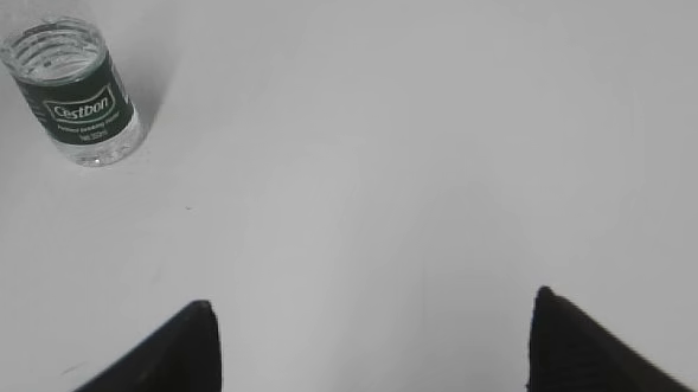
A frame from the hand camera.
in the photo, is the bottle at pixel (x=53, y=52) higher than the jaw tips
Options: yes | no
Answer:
yes
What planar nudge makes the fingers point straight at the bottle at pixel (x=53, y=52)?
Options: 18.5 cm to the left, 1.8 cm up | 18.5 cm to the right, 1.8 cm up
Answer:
18.5 cm to the left, 1.8 cm up
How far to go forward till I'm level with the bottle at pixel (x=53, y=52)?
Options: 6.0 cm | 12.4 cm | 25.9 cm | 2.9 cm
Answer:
25.9 cm
